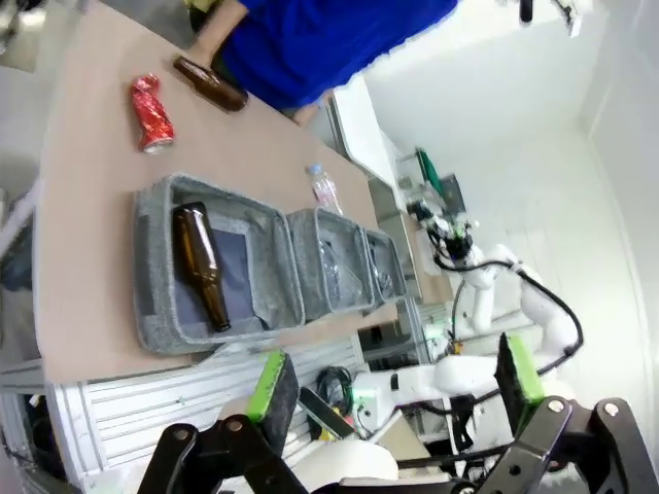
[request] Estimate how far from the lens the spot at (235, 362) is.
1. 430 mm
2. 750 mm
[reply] 2
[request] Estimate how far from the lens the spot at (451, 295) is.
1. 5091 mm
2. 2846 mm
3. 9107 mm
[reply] 2
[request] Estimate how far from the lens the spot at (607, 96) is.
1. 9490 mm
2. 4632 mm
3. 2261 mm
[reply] 3
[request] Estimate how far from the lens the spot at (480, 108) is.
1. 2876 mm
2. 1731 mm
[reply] 1
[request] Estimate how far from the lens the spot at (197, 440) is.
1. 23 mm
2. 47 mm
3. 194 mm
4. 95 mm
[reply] 4
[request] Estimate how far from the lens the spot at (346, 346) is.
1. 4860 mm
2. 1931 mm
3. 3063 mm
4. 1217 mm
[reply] 4
